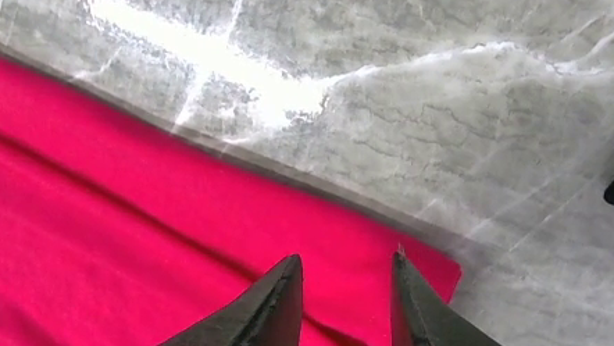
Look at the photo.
Input: Measured only along the gripper's pointing direction, how far away from the fingertips is the red cloth at x=77, y=235? Use cm. Reply in plain English.
Output: Roughly 5.8 cm.
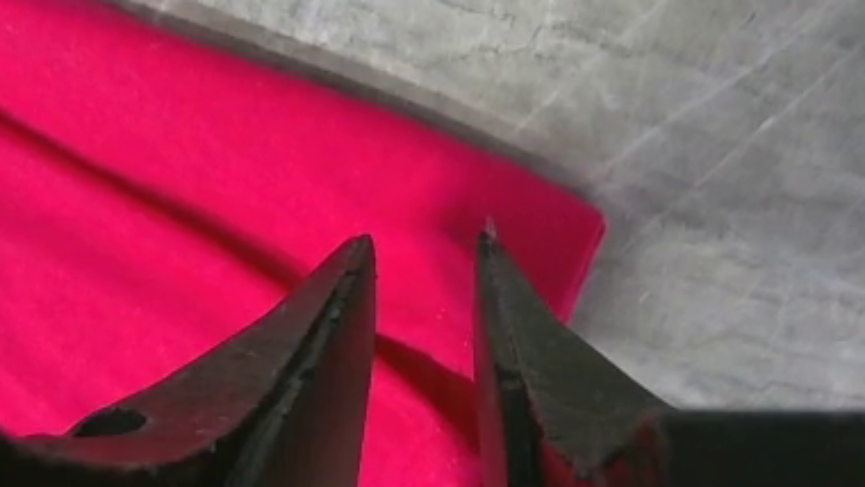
Input: Measured only along the gripper's pointing direction, how far away from the fingertips is the red cloth at x=3, y=199? Use cm. Reply in plain English.
Output: Roughly 4.0 cm.
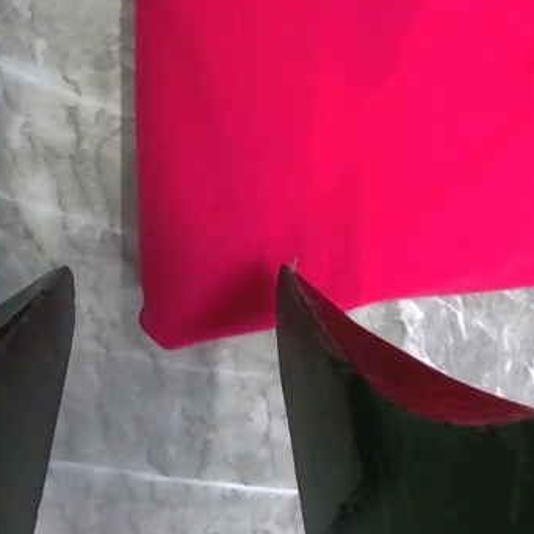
Input: Measured only along the gripper's pointing direction, how far away from the fingertips is the red cloth at x=409, y=66? Use cm. Reply in plain English.
Output: Roughly 4.9 cm.
